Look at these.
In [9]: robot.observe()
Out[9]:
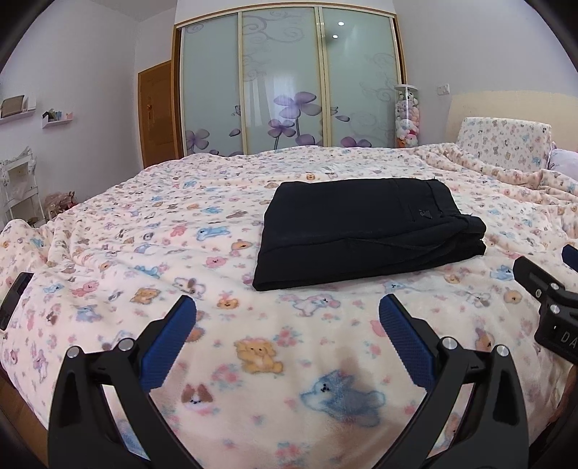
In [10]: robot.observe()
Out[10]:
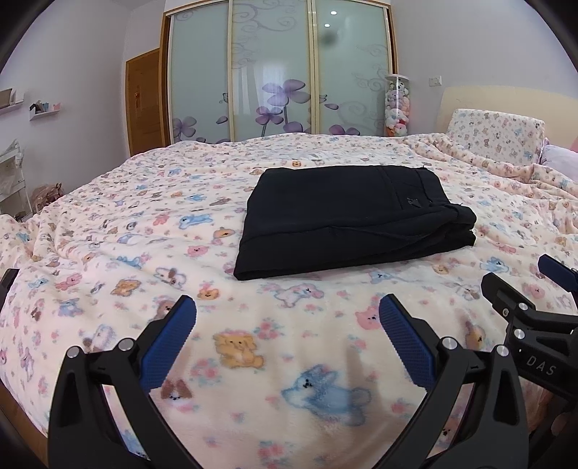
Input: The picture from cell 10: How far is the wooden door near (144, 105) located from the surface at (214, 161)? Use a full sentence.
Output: The segment joining the wooden door near (144, 105) and the surface at (214, 161) has a length of 278 cm.
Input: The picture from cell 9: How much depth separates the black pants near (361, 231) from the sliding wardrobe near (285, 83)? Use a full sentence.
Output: The difference in camera distance, the sliding wardrobe near (285, 83) minus the black pants near (361, 231), is 163 cm.
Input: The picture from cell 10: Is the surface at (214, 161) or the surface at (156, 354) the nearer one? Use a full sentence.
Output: Of the surface at (156, 354) and the surface at (214, 161), the one nearer the lens is the surface at (156, 354).
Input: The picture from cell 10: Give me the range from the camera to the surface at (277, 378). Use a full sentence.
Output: The surface at (277, 378) sits 11 cm from the camera.
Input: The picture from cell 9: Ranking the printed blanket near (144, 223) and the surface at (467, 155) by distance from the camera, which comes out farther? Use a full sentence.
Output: When the printed blanket near (144, 223) and the surface at (467, 155) are compared by camera distance, the farther is the surface at (467, 155).
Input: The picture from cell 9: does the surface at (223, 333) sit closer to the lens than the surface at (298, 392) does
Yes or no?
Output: No
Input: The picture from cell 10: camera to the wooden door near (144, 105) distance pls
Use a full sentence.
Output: The distance between the camera and the wooden door near (144, 105) comes out to 224 cm.
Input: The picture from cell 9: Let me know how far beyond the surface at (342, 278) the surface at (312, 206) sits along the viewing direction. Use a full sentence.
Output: The depth gap between the surface at (342, 278) and the farther surface at (312, 206) is 9 cm.
